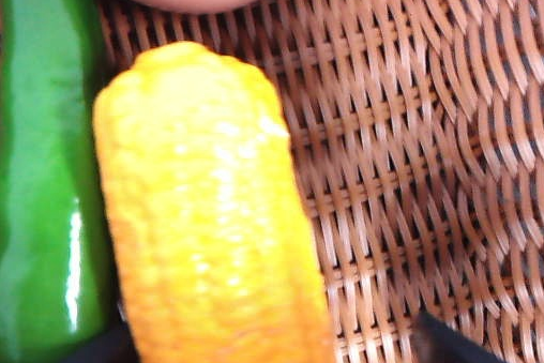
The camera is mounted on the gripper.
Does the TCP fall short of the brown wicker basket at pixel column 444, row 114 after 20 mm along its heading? yep
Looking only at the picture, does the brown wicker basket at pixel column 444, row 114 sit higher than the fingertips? Yep.
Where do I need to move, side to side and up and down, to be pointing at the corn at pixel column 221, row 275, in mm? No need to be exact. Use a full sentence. Pointing the fingers straight at the corn at pixel column 221, row 275 calls for a shift of 13 mm left and 25 mm up.
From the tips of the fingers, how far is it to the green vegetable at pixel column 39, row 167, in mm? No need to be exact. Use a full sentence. The gap from the gripper tips to the green vegetable at pixel column 39, row 167 is around 70 mm.
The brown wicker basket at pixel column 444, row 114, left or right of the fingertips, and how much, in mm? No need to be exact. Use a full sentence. The left/right gap between the gripper fingers and the brown wicker basket at pixel column 444, row 114 measures 49 mm right.
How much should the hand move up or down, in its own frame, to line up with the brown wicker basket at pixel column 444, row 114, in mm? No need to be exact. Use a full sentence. In the end effector's frame, the brown wicker basket at pixel column 444, row 114's up/down displacement from the approach line is 46 mm up.
